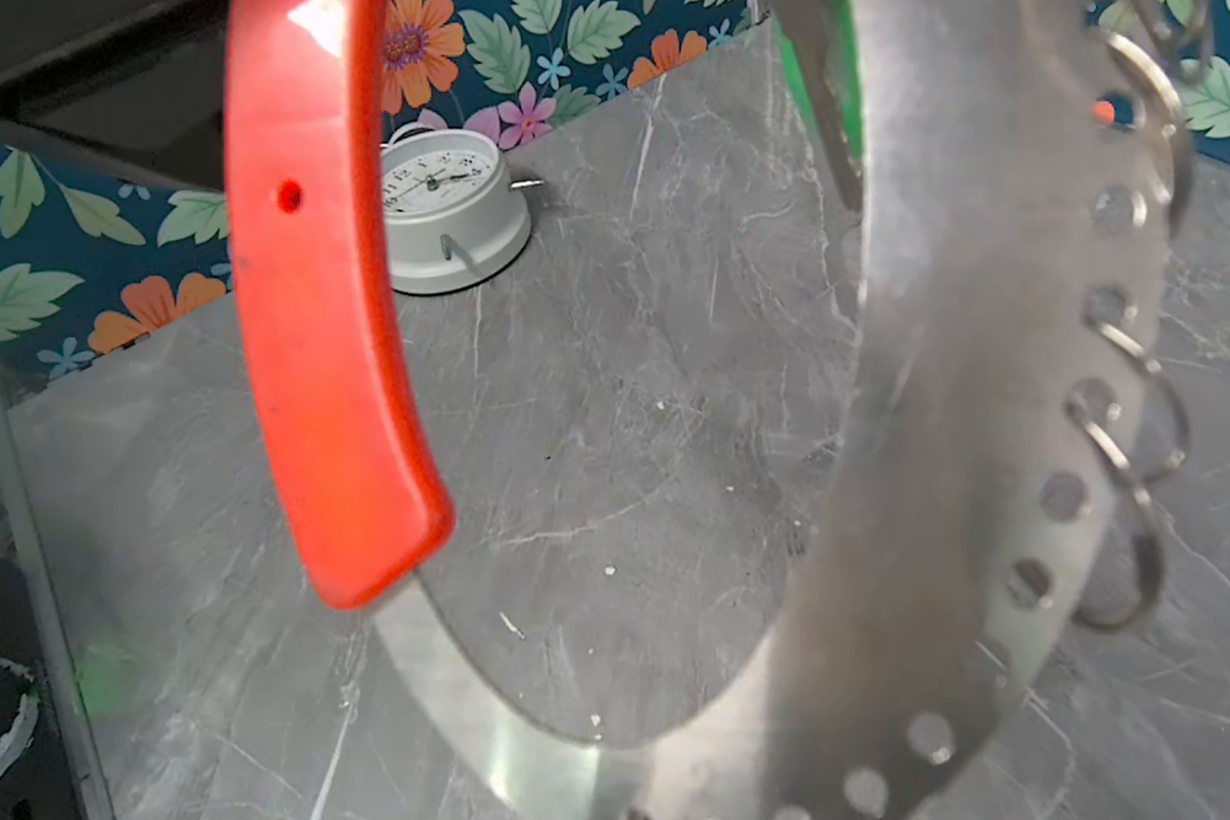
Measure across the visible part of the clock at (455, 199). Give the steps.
Actual size ≈ 11.5 cm
Endpoints: (451, 129), (461, 288)
Size in the image = sqrt((461 - 451)^2 + (288 - 129)^2) = 159 px
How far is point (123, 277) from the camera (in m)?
0.61
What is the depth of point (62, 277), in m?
0.58
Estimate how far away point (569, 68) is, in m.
0.76
